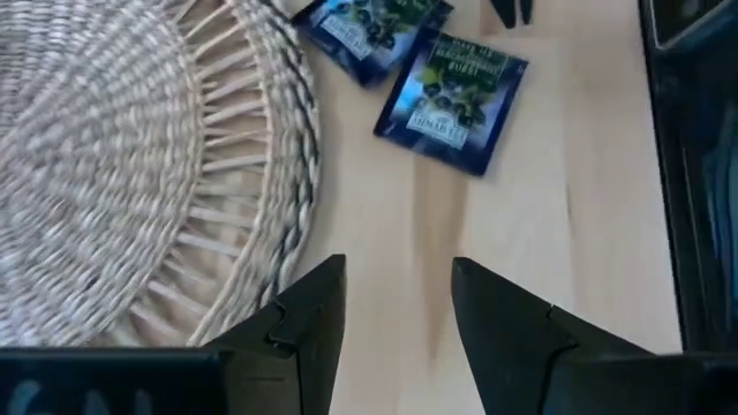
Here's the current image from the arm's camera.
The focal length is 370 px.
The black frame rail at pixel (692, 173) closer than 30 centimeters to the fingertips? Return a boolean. True
